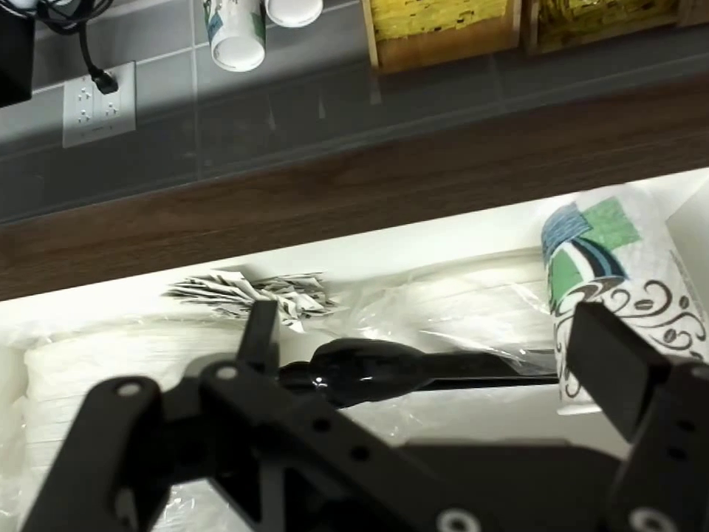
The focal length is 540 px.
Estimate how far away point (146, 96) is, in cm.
78.0
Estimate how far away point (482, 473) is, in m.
0.090
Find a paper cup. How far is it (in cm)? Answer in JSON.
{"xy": [229, 43], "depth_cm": 59.0}
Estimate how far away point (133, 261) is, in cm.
34.8
